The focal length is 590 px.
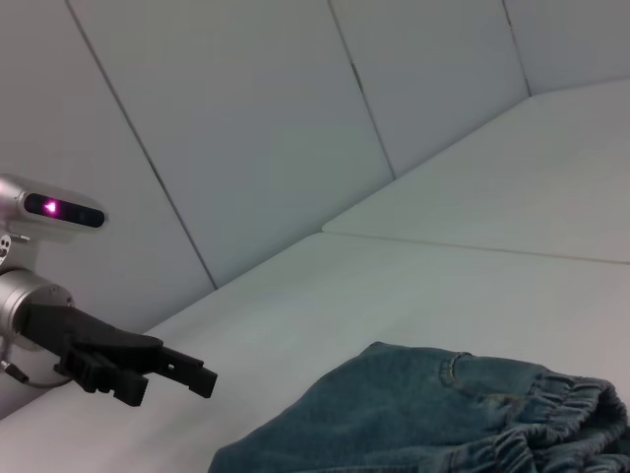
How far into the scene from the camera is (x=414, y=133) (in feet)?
3.713

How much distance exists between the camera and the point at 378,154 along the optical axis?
1098mm

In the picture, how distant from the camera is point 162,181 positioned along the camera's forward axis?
90.6cm

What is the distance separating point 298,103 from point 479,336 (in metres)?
0.603

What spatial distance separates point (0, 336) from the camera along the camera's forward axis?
0.488 m

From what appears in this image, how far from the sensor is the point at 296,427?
1.469 feet

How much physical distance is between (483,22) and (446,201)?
0.458m

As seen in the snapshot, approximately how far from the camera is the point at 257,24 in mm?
947

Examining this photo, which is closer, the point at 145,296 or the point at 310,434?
the point at 310,434

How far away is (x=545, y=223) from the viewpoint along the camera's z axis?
67.0cm

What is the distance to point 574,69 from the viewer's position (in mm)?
1100

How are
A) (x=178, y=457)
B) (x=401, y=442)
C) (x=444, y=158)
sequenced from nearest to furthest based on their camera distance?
(x=401, y=442) < (x=178, y=457) < (x=444, y=158)

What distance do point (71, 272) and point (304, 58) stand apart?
498 mm

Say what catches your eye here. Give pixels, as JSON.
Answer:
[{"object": "pink indicator light", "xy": [52, 207]}]

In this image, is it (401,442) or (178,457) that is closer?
(401,442)

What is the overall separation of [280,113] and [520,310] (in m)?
0.587

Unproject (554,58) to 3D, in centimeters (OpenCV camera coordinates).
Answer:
(43.3, -33.3, 111.8)

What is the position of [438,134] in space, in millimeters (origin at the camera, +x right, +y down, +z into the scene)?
(227, -201, 1159)
